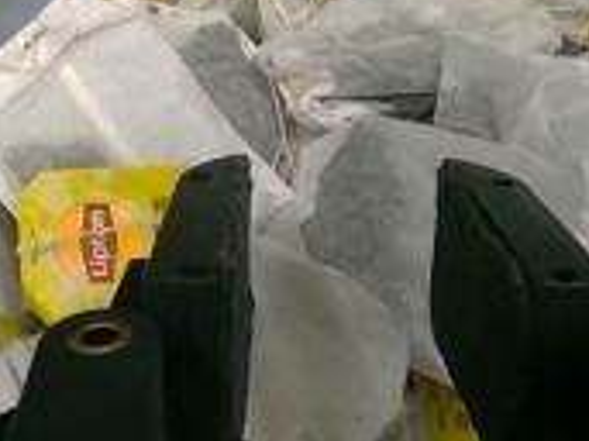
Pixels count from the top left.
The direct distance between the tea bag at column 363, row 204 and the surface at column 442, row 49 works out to 3.6 cm.
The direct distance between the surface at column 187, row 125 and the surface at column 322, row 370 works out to 6.1 cm.
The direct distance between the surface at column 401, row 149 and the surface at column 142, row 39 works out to 5.4 cm.
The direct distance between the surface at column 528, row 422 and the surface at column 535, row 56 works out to 7.4 cm.
